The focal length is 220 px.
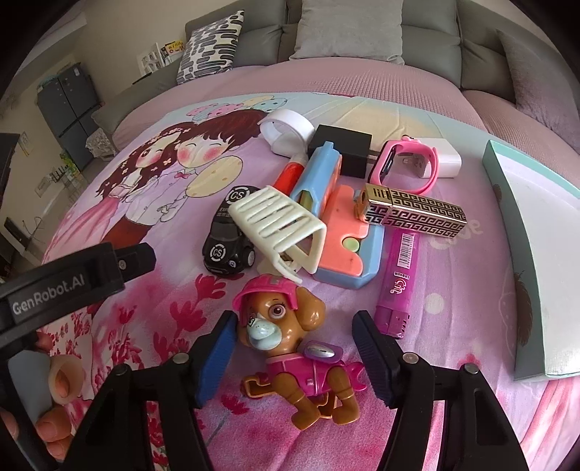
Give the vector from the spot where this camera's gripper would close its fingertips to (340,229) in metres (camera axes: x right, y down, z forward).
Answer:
(0.027, -0.053, 0.003)

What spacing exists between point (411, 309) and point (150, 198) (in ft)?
0.913

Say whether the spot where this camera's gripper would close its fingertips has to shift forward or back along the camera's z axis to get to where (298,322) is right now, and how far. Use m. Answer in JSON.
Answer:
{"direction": "back", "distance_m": 0.025}

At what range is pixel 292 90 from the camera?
363mm

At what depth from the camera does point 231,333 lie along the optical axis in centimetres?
10.4

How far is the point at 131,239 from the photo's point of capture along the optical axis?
0.186 metres

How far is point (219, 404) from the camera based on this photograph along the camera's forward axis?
9.9 centimetres

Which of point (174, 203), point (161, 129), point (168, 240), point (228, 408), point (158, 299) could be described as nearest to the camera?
point (228, 408)

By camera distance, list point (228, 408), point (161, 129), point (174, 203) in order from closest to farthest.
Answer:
point (228, 408), point (174, 203), point (161, 129)

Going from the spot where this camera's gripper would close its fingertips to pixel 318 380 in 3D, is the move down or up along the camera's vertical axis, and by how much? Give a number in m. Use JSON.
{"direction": "down", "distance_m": 0.020}

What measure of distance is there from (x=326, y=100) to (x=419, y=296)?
307 millimetres

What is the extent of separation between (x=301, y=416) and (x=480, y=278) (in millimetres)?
141

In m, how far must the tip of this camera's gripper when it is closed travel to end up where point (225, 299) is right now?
0.046

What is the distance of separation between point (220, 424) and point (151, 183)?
277mm

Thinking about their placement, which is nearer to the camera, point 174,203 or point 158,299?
point 158,299

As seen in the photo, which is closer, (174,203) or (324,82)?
(174,203)

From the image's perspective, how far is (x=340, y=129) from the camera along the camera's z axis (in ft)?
0.580

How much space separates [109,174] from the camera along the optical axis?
292mm

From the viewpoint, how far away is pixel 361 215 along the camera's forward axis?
0.128 metres

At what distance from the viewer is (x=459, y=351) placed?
93 mm

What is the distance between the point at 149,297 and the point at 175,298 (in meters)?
0.028

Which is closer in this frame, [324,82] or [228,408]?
[228,408]

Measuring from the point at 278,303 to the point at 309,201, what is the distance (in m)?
0.062

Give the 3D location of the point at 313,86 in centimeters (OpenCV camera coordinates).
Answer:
(4.0, -34.6, 35.8)

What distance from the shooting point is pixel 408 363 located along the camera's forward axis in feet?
0.228

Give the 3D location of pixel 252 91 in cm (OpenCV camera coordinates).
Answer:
(-9.4, -37.5, 40.1)

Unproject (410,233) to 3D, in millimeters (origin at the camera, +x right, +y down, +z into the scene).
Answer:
(77, -15, 133)
